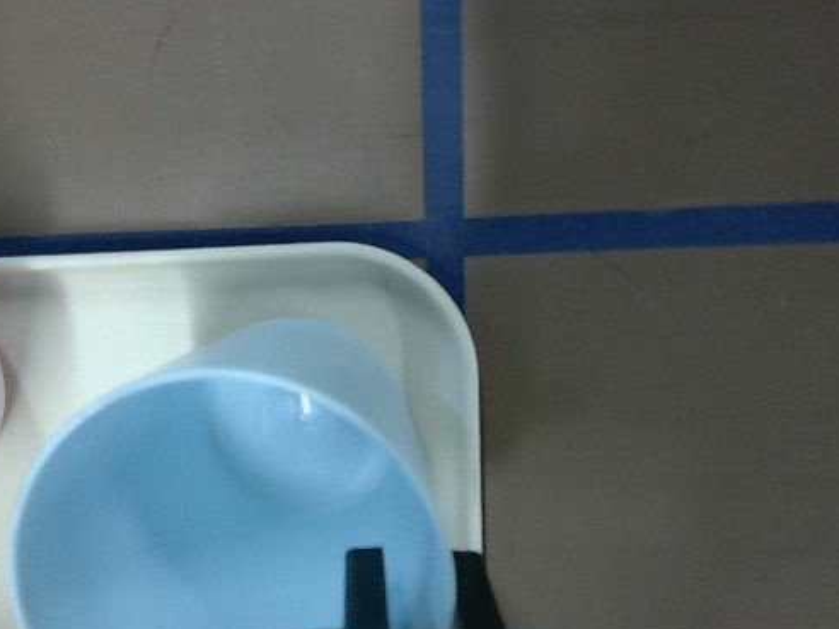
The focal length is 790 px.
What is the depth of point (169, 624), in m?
0.158
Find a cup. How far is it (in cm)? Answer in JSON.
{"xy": [193, 512], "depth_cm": 18.3}
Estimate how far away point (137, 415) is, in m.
0.169
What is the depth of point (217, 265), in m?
0.205
